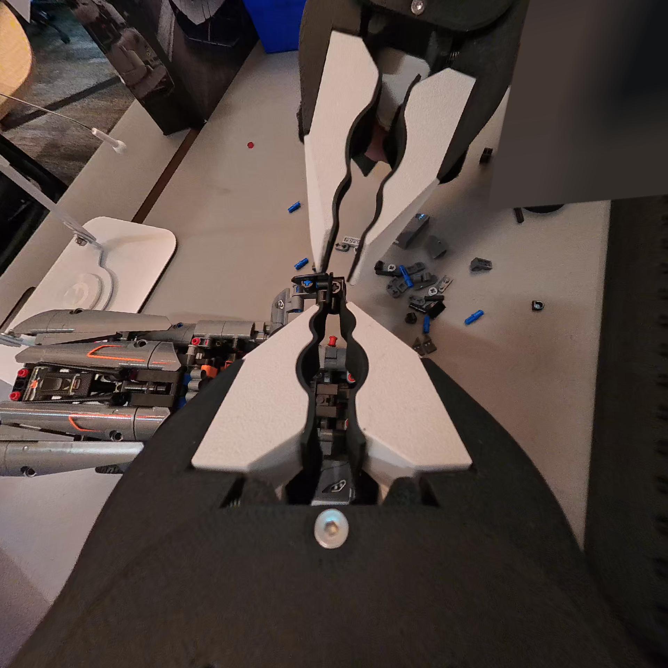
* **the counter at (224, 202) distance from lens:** 34.7 centimetres
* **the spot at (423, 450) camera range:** 6.6 centimetres
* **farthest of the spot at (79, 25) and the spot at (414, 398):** the spot at (79, 25)
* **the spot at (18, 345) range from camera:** 30.5 centimetres
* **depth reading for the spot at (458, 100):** 12.2 centimetres
